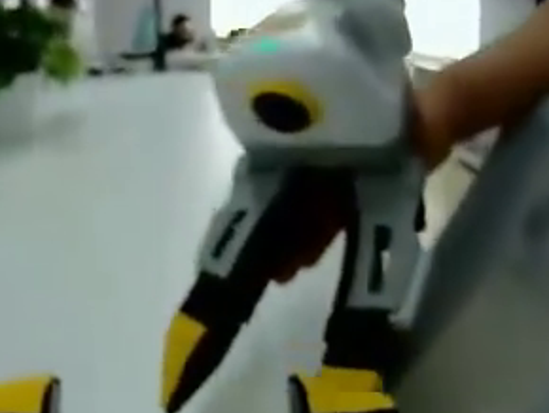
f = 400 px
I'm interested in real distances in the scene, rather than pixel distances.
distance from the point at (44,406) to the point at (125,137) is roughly 661 mm
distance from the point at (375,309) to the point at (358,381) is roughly 27 mm
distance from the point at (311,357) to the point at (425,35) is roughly 5301 mm
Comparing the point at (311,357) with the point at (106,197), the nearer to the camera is the point at (311,357).
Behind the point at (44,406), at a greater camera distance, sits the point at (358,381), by 59 mm.
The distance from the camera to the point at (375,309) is 146 mm.
